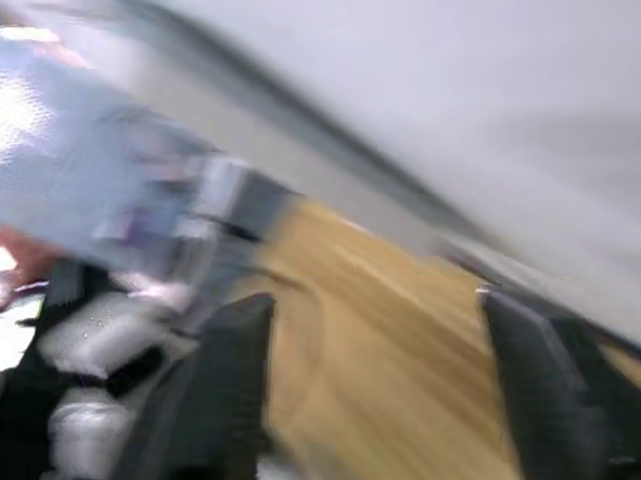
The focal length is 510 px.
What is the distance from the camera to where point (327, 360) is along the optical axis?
1.740 feet

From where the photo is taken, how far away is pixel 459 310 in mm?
431

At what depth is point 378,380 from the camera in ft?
1.543

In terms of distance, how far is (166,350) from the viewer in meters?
0.277

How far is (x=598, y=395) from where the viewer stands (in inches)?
2.56

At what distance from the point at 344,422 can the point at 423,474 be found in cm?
10.4

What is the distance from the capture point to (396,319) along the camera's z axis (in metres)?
0.480

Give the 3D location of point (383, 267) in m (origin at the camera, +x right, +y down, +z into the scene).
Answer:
(0.065, 0.029, 0.518)

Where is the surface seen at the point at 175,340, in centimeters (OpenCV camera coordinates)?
(-8.0, 5.6, 28.3)

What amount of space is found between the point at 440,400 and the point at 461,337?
0.055 m

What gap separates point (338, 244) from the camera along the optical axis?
0.590 meters

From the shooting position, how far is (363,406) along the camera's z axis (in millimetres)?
472

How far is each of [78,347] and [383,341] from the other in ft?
0.978

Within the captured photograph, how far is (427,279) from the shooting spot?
470 mm

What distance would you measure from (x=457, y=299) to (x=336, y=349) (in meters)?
0.149

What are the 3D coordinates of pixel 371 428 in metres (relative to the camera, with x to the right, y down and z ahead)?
(0.047, 0.173, 0.456)
